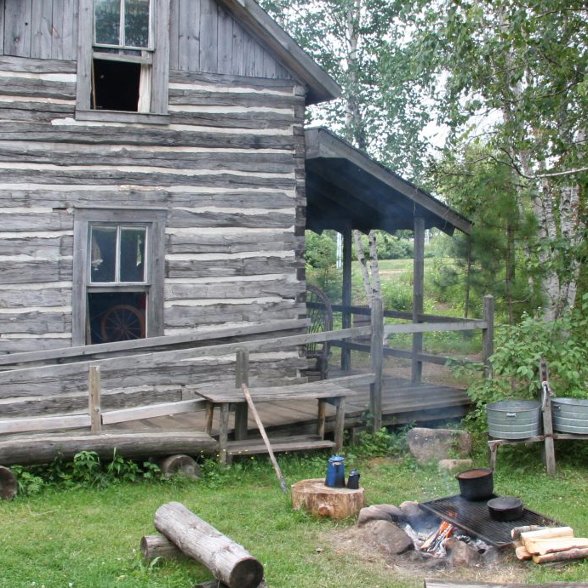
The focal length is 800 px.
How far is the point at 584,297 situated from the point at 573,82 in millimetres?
3414

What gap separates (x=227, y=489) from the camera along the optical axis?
8.39 metres

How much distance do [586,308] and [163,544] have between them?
22.0ft

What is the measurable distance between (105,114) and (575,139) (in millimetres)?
8358

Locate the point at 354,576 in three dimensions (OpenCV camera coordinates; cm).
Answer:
(45, 210, 596)

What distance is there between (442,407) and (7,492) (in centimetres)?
597

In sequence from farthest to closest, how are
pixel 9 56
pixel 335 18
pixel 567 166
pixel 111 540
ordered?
1. pixel 335 18
2. pixel 567 166
3. pixel 9 56
4. pixel 111 540

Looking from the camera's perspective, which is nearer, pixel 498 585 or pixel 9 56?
pixel 498 585

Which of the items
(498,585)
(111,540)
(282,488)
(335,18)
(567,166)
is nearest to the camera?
(498,585)

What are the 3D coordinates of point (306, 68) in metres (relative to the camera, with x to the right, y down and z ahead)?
(0.18, -3.21, 11.25)

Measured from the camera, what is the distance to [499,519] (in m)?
7.01

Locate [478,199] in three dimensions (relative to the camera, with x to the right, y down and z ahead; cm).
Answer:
(306, -156, 1301)

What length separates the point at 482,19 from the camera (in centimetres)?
1306

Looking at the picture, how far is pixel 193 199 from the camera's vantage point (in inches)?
429

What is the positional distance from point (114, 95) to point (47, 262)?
4.04 metres

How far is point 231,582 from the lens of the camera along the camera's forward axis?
526 centimetres

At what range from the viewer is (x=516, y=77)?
12.8 metres

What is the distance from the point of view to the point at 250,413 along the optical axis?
35.9 ft

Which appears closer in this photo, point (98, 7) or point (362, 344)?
point (98, 7)

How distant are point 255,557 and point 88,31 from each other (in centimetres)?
728

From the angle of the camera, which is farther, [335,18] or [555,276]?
[335,18]

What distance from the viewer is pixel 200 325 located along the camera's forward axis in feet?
35.9

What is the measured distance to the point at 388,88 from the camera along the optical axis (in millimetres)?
19287
